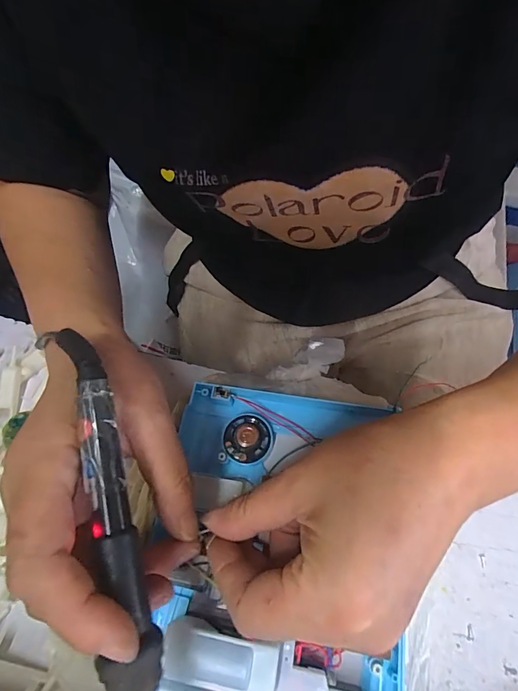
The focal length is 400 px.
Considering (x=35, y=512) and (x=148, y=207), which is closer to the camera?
(x=35, y=512)

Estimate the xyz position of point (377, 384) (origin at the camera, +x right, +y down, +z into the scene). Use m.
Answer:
(0.109, 0.036, 0.364)

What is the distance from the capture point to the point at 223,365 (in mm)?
408

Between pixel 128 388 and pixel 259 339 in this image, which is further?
pixel 259 339

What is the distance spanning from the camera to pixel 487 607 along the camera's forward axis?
0.742 feet

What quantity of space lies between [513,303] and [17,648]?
47.7cm

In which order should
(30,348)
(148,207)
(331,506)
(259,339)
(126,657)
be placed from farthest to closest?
1. (148,207)
2. (259,339)
3. (30,348)
4. (331,506)
5. (126,657)

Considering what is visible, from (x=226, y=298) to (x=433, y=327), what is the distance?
199mm

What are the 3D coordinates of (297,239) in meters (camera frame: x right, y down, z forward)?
(0.026, -0.071, 0.265)

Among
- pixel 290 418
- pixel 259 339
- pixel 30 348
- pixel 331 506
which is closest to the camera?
pixel 331 506

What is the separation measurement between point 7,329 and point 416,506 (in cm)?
34.2

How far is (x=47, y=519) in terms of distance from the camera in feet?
0.445

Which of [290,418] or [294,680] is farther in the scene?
[290,418]

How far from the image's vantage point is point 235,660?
169 millimetres

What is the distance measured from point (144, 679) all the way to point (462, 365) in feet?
1.051

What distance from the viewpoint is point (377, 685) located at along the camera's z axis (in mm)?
187

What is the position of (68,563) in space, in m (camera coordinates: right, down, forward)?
(-0.063, 0.072, 0.131)

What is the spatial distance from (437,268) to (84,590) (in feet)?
1.161

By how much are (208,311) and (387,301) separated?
0.594ft

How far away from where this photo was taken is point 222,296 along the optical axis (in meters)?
0.399

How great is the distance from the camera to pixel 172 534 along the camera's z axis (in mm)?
179

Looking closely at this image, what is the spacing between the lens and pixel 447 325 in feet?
1.198

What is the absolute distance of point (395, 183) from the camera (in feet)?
0.654
